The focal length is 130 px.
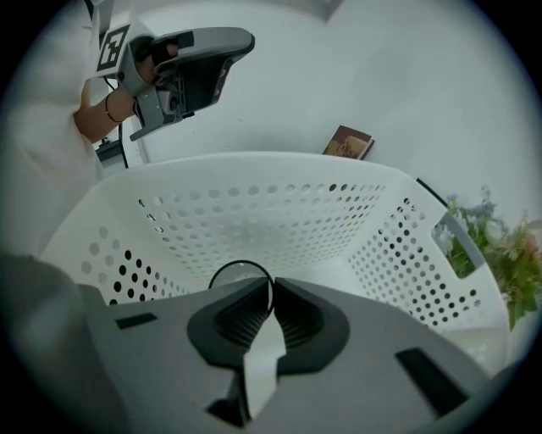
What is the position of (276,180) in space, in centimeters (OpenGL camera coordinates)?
(0.4, 2.8, -10.4)

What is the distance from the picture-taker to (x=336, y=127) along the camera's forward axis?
0.444 m

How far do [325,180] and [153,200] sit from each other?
0.156 meters

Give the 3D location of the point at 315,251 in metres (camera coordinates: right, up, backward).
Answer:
(0.076, -0.063, -0.209)

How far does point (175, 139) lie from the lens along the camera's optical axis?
0.492 m

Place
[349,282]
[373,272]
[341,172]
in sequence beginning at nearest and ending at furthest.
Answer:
[341,172], [373,272], [349,282]

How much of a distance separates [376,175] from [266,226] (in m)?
0.144

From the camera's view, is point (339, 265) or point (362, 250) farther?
point (339, 265)

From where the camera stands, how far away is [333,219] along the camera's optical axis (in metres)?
0.160

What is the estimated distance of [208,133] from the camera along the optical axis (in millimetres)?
534

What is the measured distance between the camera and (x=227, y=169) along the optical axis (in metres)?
0.088

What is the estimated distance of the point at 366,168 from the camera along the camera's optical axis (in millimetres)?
113

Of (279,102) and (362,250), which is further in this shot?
(279,102)

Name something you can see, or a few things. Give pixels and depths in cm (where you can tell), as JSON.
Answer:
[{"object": "white perforated basket", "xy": [254, 217], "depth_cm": 12.7}, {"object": "clear cup", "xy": [235, 275]}]

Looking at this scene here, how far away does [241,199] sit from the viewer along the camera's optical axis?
10.9 cm

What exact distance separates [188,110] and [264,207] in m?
0.182

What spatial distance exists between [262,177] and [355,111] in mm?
524

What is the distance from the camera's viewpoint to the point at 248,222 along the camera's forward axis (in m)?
0.129
